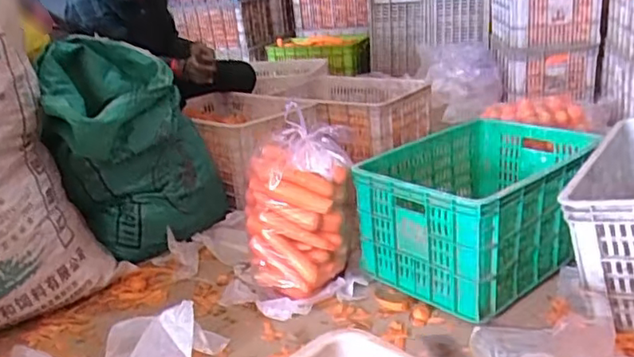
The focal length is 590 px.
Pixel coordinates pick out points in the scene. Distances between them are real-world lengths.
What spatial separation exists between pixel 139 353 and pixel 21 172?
0.494 metres

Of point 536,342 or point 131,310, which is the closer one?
point 536,342

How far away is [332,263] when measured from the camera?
128.1cm

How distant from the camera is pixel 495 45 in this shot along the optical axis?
102.45 inches

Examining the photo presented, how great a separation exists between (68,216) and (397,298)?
77.1 cm

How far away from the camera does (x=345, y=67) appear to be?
9.634ft

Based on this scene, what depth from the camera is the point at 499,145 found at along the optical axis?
5.024 feet

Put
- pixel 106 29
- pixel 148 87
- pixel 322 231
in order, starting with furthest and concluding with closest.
pixel 106 29, pixel 148 87, pixel 322 231

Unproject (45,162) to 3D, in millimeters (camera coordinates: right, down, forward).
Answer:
(-624, -37, 1352)

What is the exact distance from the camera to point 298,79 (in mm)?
2413

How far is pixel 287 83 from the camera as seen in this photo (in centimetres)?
239.6

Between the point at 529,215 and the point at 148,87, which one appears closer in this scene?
the point at 529,215

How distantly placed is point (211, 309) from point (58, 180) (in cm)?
47.9

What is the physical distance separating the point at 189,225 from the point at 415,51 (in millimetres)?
1680

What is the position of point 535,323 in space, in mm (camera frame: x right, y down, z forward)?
(414, 275, 1119)

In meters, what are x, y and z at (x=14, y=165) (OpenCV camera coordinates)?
(-0.641, -0.027, 1.246)

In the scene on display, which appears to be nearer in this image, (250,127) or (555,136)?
(555,136)

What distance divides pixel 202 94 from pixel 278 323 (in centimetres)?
107.7

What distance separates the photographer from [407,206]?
1.186 metres

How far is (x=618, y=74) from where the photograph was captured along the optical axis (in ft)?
7.015

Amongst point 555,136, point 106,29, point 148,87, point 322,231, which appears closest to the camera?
point 322,231

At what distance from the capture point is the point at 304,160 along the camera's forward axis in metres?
1.266

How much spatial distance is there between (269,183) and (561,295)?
2.082 feet
